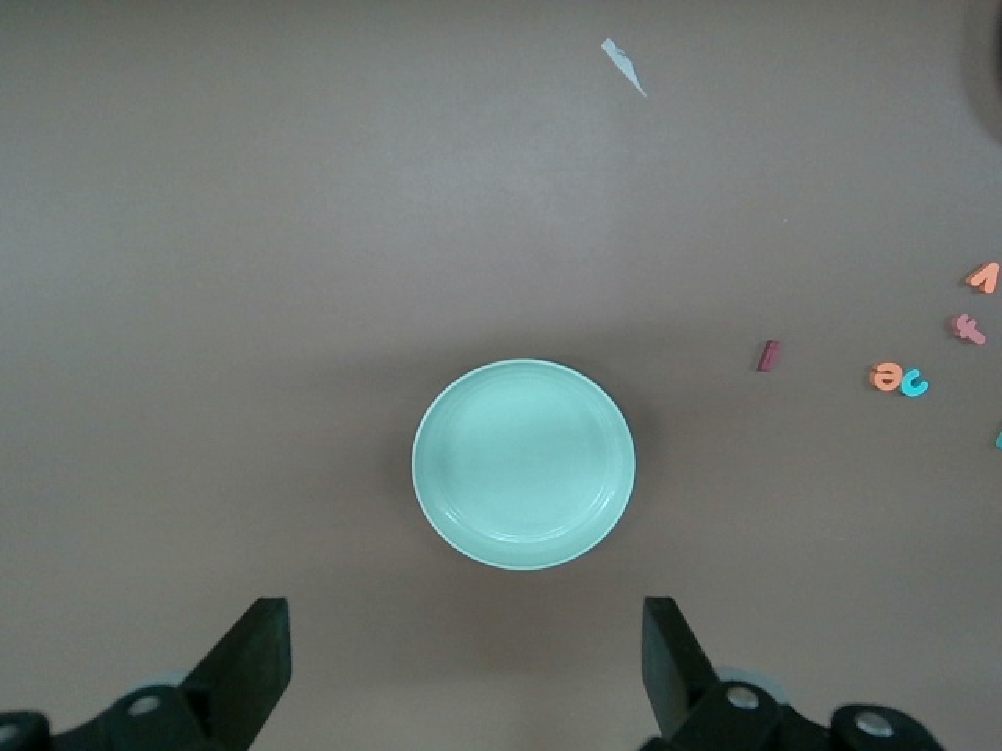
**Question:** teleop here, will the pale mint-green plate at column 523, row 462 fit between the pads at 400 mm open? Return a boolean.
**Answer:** True

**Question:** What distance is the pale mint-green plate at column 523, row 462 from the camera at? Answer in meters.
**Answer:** 0.557 m

